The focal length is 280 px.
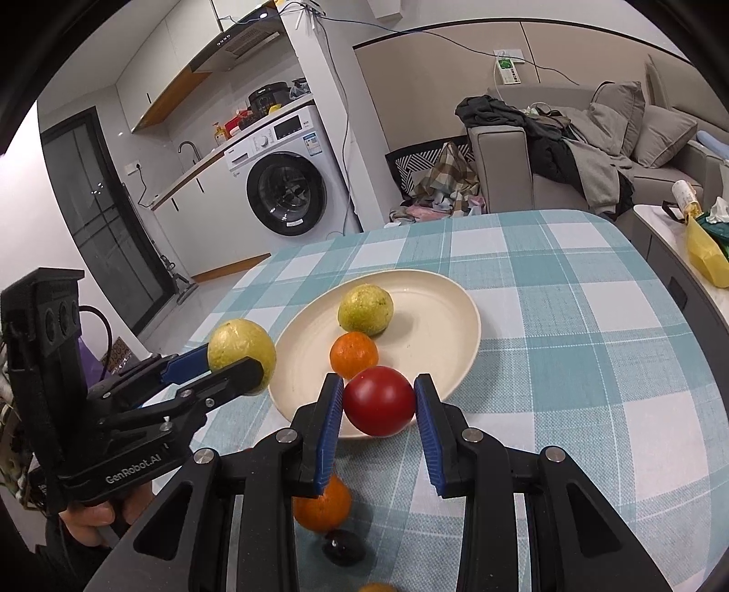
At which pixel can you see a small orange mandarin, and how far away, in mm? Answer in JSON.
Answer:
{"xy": [354, 354], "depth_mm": 219}

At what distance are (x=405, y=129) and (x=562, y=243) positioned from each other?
4.972 feet

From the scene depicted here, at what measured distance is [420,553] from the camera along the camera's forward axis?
119 millimetres

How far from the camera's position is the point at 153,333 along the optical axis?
5.646 feet

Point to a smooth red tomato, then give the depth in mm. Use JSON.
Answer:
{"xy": [379, 401], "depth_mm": 107}

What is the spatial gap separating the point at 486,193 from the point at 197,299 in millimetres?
2084

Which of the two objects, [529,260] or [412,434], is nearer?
[412,434]

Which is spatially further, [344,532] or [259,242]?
[259,242]

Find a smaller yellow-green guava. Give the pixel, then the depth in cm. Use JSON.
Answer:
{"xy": [365, 310], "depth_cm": 24.5}

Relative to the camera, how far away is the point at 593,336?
0.188 meters

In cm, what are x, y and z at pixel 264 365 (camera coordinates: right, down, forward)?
(-7.1, 3.0, 16.1)

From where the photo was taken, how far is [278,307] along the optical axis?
38.9 centimetres

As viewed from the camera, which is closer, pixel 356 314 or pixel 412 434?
pixel 412 434

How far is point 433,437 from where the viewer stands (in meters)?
0.079

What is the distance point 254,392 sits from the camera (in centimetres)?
15.8

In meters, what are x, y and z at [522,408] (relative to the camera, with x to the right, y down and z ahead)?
(0.102, 0.065, 0.171)

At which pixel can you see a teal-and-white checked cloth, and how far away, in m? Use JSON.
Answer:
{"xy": [592, 364], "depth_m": 0.170}

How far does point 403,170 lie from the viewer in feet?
5.039

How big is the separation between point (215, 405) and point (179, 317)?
2.151 meters

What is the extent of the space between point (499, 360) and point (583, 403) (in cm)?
7.8

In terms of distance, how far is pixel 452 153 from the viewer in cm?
136.2
